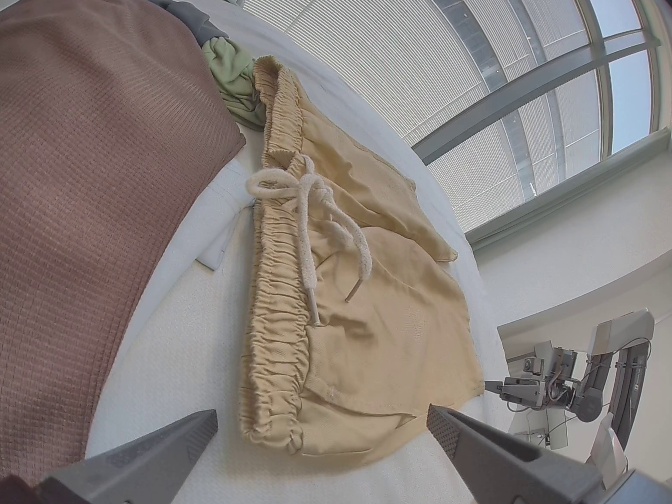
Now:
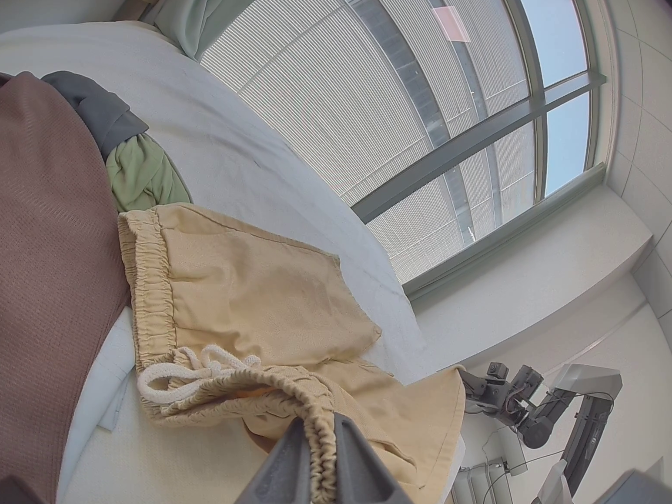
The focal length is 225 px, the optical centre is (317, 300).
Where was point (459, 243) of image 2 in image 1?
[518, 196]
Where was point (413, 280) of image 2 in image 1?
[473, 230]
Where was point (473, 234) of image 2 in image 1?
[534, 188]
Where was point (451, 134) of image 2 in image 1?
[509, 78]
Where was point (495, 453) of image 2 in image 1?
[538, 425]
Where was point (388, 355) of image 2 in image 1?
[458, 288]
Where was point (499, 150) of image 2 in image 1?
[561, 98]
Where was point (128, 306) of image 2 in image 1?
[236, 157]
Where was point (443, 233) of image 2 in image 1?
[504, 183]
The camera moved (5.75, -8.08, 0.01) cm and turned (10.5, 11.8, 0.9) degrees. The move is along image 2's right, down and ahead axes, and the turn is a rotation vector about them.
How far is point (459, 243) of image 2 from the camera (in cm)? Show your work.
Same point in image 1: (518, 196)
Lens distortion: too large to triangulate
Depth by eye ≈ 178.9 cm
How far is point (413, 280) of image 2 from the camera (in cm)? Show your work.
Same point in image 1: (473, 230)
Lens distortion: too large to triangulate
Depth by eye ≈ 202.0 cm
